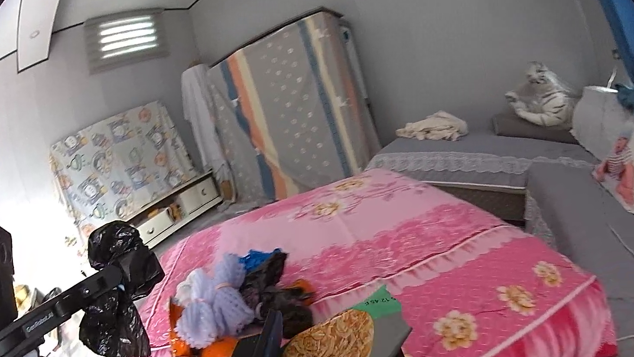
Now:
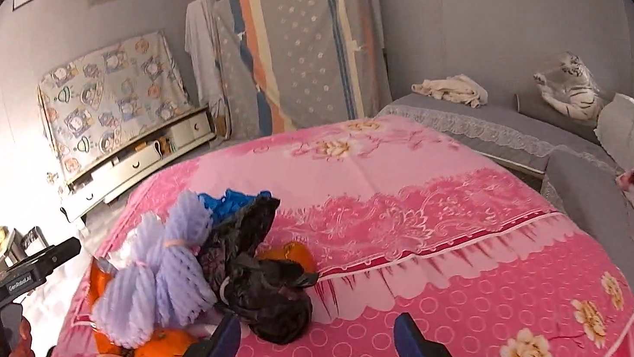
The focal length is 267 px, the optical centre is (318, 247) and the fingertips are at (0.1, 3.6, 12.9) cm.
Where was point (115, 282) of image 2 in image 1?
[187, 310]
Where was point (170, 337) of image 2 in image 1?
[227, 340]
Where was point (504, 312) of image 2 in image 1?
[439, 302]
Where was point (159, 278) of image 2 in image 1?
[215, 307]
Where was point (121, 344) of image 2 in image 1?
[195, 346]
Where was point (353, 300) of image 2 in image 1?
[339, 310]
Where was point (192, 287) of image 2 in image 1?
[239, 309]
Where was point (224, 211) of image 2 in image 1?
[250, 266]
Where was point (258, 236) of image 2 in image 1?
[276, 278]
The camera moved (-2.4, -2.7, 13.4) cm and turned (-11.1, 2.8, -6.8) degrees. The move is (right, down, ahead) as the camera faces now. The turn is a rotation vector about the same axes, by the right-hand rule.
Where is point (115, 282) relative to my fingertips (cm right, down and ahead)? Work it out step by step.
Same point in image 1: (187, 310)
Lens distortion: too large to triangulate
Estimated depth ~ 16.0 cm
Right of the camera ~ -15.7 cm
Down from the camera ~ 2.7 cm
From the fingertips = (right, down, depth) - fingertips = (-15.7, 2.7, 16.0) - (0.1, 3.6, 12.9) = (-15.8, -0.9, 3.1) cm
If I closed now, would that point be between the fingertips? no
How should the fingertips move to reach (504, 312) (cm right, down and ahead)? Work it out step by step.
Same point in image 1: (439, 302)
Lens distortion: too large to triangulate
Estimated depth ~ 16.8 cm
Right of the camera ~ 14.6 cm
Down from the camera ~ 5.1 cm
From the fingertips = (right, down, depth) - fingertips = (14.6, 5.1, 16.8) - (0.1, 3.6, 12.9) = (14.5, 1.5, 3.9) cm
If I closed now, would that point be between the fingertips? no
